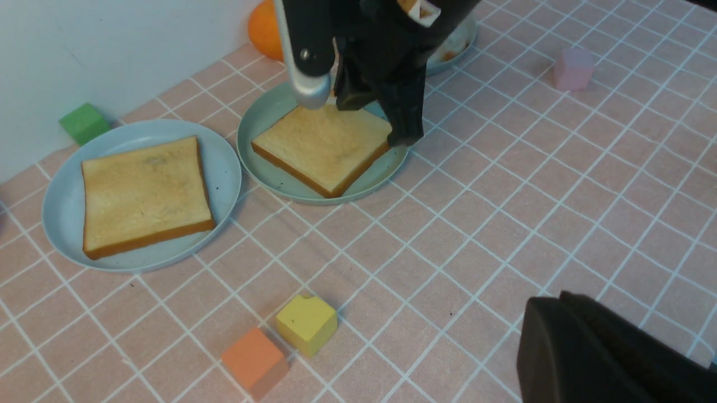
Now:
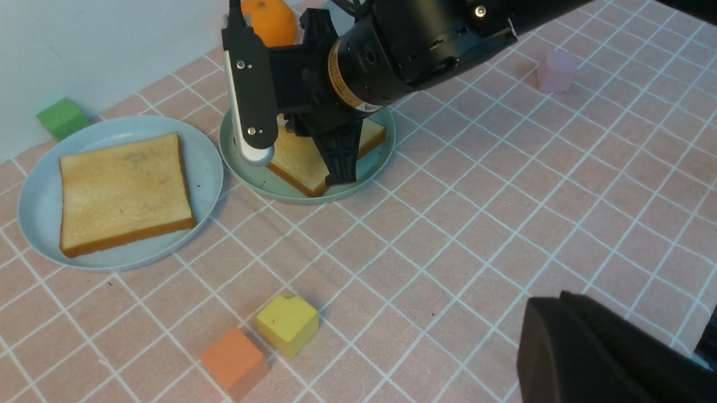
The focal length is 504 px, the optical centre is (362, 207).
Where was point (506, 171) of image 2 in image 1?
[523, 170]
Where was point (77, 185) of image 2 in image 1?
[99, 189]
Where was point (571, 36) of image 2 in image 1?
[587, 33]
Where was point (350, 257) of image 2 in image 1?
[367, 257]
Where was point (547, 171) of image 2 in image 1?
[565, 169]
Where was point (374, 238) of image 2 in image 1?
[391, 238]
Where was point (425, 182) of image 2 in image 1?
[441, 182]
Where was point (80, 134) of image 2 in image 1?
[101, 138]
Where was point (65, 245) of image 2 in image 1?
[88, 247]
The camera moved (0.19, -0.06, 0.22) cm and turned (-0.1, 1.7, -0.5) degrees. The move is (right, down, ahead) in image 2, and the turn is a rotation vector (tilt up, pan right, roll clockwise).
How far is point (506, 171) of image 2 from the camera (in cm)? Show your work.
Same point in image 1: (523, 170)
Lens distortion: small
Without the rotation = (523, 170) rotated by (0.1, -1.7, 0.5) degrees = (507, 171)
Shift in x = 507 - 506 = 1 px, too small to triangulate
Depth ~ 60.3 cm
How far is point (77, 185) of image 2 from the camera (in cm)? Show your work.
Same point in image 1: (99, 189)
Lens distortion: small
Without the rotation = (99, 189) rotated by (0.1, -1.7, 0.5) degrees = (80, 185)
Shift in x = 80 - 77 = 3 px, too small to triangulate
Depth ~ 50.3 cm
